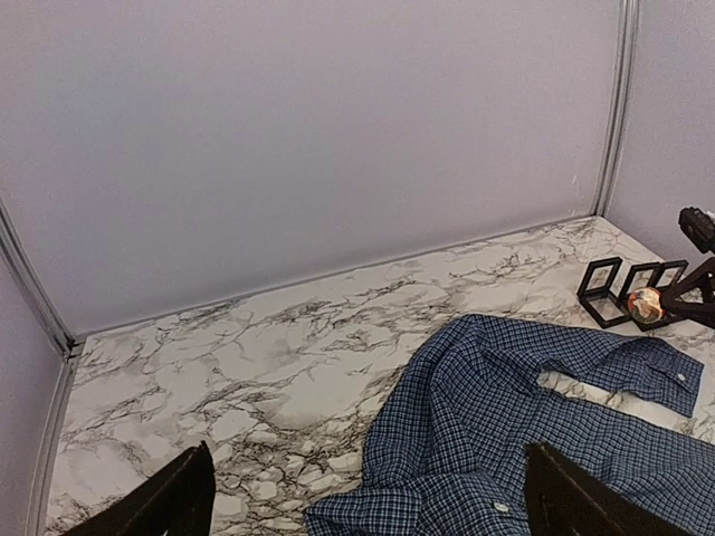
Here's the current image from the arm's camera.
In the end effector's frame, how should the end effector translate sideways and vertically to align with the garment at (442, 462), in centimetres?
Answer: Go 7.4 centimetres right and 21.6 centimetres down.
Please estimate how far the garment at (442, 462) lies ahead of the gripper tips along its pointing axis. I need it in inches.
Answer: Approx. 6.4 inches.
